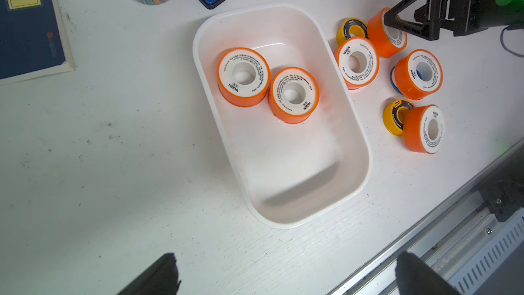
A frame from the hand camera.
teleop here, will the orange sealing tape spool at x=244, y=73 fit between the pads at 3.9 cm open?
no
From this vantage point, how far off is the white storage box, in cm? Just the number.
31.1
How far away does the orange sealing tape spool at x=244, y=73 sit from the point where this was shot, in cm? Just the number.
30.0
